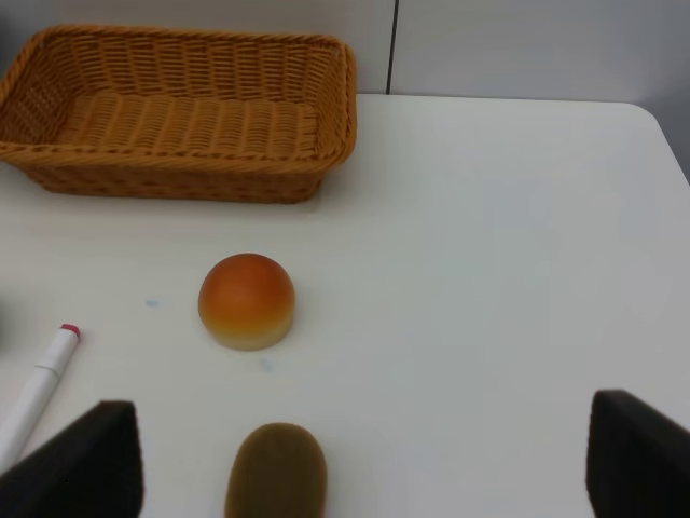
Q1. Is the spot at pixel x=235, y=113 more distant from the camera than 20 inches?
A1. yes

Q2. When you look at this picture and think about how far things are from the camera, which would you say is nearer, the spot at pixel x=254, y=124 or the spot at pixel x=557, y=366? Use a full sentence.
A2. Out of the spot at pixel x=254, y=124 and the spot at pixel x=557, y=366, closest to the camera is the spot at pixel x=557, y=366.

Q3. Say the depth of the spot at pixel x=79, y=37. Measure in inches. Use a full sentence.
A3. In camera coordinates, the spot at pixel x=79, y=37 has a depth of 23.5 inches.

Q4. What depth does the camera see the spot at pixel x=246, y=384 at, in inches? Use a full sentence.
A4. Seen from the camera, the spot at pixel x=246, y=384 lies at a depth of 17.0 inches.

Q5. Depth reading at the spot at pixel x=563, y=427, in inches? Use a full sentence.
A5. The spot at pixel x=563, y=427 is at a depth of 16.6 inches.

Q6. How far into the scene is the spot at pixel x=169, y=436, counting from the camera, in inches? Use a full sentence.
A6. The picture puts the spot at pixel x=169, y=436 at a depth of 16.0 inches.

